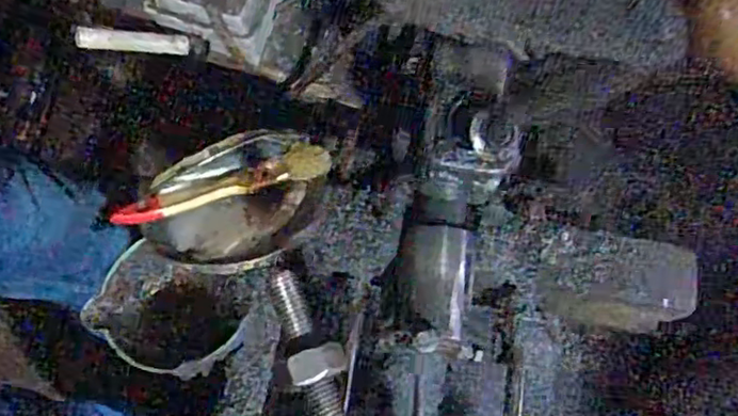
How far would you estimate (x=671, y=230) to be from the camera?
0.57m

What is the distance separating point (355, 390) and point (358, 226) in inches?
6.78

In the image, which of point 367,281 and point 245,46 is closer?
point 367,281

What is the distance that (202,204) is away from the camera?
0.56 m

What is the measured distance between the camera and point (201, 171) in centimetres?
56.8

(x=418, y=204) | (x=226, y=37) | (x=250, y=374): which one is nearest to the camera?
(x=418, y=204)

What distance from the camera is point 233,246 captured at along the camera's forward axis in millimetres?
556

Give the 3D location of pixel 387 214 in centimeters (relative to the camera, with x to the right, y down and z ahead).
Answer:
(1.5, 0.6, 56.4)

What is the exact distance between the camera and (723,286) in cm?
59.5

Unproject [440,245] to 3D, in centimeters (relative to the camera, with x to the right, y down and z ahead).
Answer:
(5.9, 3.1, 55.8)

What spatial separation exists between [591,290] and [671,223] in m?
0.09

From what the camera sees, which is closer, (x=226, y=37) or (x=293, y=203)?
(x=293, y=203)

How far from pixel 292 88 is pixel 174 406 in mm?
339

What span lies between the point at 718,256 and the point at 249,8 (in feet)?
1.59

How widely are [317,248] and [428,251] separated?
0.09 meters

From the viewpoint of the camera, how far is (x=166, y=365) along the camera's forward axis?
55.4 cm

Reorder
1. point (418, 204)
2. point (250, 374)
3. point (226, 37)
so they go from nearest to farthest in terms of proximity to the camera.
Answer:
point (418, 204) < point (250, 374) < point (226, 37)

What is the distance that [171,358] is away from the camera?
55.6 centimetres

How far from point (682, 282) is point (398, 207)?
0.808 ft

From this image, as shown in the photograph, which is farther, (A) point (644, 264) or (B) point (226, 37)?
(B) point (226, 37)

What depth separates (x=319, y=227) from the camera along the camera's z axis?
565 mm

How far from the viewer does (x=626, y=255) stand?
1.884ft

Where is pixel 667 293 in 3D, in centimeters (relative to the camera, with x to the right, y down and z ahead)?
(25.0, 7.2, 57.2)
